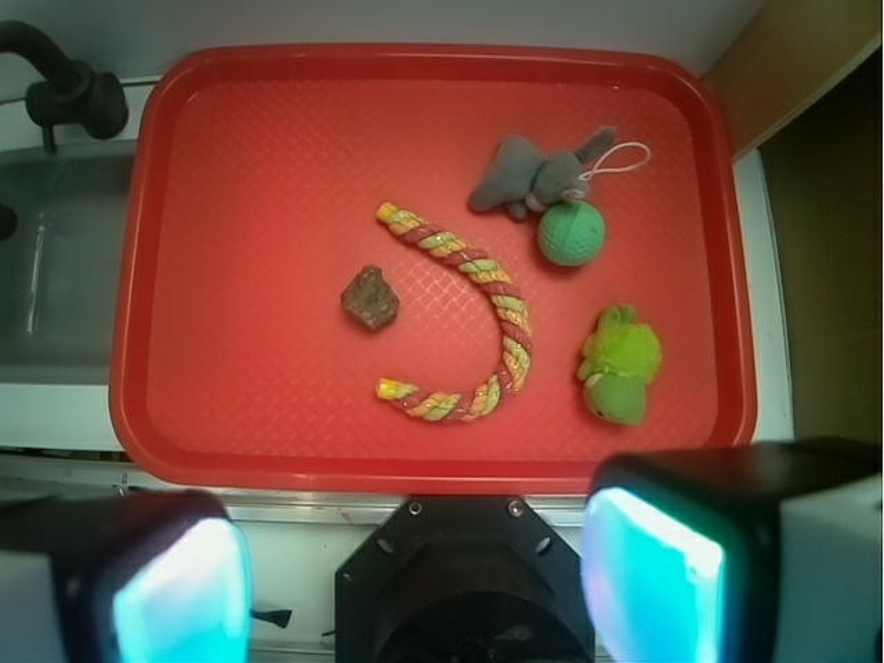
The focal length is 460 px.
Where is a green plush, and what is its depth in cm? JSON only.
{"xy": [620, 362], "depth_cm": 26.9}
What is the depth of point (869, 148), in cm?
23.5
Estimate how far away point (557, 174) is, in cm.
27.3
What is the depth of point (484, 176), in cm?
29.7
